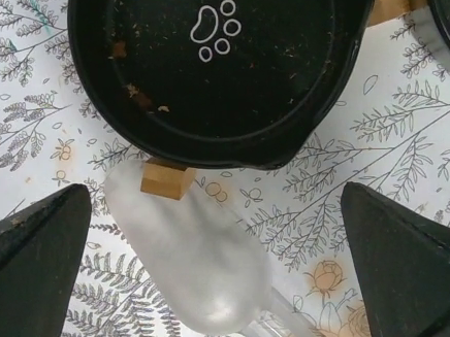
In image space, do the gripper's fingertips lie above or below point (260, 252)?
above
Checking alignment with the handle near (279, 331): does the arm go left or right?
right
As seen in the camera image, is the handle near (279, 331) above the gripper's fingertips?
no
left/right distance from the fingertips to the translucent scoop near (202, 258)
left 0.8 cm
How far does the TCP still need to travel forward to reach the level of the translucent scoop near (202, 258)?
3.7 cm
